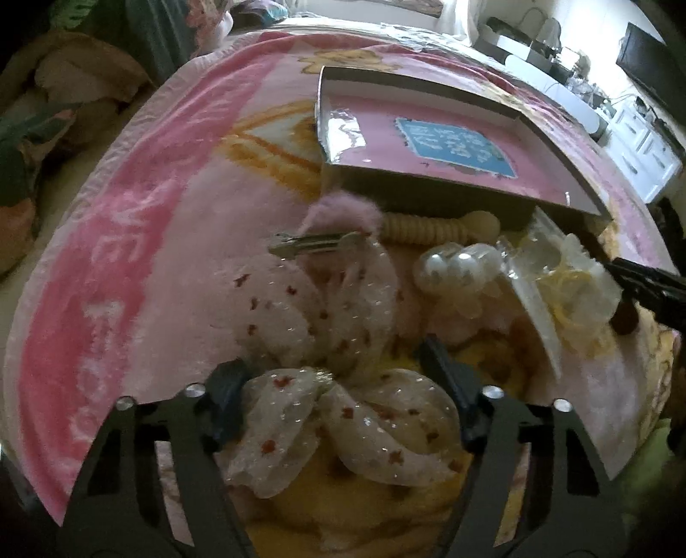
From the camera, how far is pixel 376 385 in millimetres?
93

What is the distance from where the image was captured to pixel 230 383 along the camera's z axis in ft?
0.268

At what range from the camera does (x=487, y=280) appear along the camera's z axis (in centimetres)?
10.8

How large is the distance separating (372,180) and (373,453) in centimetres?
12.3

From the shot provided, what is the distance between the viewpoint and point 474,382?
8.0cm

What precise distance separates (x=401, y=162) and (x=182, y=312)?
0.186 m

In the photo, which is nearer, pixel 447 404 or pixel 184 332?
pixel 447 404

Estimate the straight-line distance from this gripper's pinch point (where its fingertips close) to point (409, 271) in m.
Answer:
0.053

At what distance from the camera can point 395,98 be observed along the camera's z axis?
0.274m

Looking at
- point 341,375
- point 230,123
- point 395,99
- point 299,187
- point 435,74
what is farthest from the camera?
point 435,74

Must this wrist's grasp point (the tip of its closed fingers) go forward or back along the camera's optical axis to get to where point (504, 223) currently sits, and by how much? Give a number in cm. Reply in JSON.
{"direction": "forward", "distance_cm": 3.2}

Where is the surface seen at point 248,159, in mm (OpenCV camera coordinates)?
(-75, -91, 189)

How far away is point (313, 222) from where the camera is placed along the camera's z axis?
11.5 cm

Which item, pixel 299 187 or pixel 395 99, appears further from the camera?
pixel 395 99

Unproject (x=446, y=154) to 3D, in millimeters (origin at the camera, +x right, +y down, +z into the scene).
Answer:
(95, -109, 213)

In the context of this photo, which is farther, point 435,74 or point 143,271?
point 435,74

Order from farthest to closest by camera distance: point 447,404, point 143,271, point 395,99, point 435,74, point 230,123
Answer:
1. point 435,74
2. point 395,99
3. point 230,123
4. point 143,271
5. point 447,404

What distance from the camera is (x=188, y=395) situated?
0.228ft

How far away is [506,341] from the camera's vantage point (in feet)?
0.403

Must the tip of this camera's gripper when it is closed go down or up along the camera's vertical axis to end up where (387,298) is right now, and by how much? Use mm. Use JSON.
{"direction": "up", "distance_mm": 25}

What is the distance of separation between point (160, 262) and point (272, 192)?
0.087 m

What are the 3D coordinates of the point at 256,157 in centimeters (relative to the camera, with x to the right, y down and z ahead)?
(-7.0, -9.3, 19.0)

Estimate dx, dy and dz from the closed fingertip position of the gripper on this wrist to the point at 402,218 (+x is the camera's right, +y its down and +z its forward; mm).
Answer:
(34, -66, 16)

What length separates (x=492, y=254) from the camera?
11.0 cm

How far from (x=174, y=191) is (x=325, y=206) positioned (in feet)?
0.438

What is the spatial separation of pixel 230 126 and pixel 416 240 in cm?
21.3

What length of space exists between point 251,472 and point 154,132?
1.063ft
